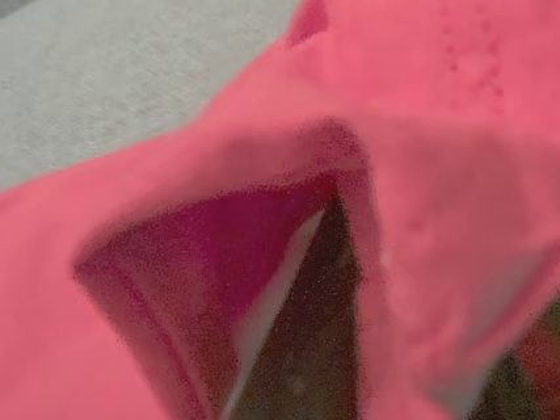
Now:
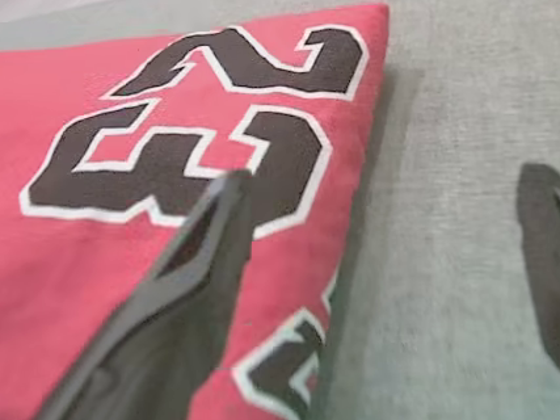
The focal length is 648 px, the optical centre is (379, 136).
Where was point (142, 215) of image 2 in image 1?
out of view
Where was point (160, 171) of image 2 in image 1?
out of view
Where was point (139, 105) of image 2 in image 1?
out of view
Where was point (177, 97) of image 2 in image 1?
out of view
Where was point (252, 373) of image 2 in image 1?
out of view
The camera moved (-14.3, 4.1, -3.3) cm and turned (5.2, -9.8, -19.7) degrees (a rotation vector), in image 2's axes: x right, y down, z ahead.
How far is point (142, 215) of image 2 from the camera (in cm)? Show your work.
Same point in image 1: out of view, so can't triangulate
Depth ~ 15.2 cm
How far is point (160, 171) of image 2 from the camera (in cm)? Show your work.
Same point in image 1: out of view, so can't triangulate
Depth ~ 15.7 cm
